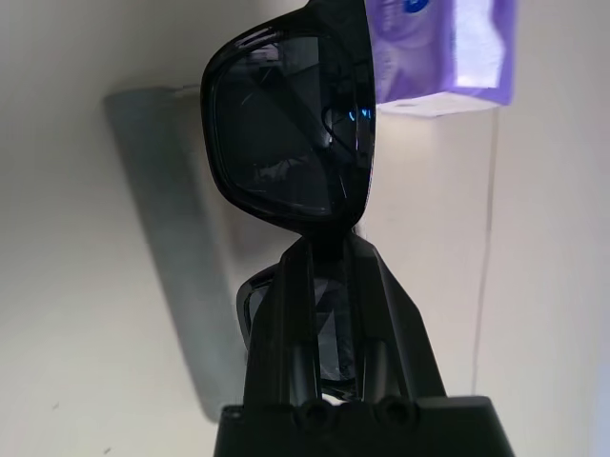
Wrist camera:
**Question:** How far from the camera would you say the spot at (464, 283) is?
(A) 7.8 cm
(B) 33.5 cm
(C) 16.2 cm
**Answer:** B

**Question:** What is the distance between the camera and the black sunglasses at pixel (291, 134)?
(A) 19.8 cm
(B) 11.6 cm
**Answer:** B

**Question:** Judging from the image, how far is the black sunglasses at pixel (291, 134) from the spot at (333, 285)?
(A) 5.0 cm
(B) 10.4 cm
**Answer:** A

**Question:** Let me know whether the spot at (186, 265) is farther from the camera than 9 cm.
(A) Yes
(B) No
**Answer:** A

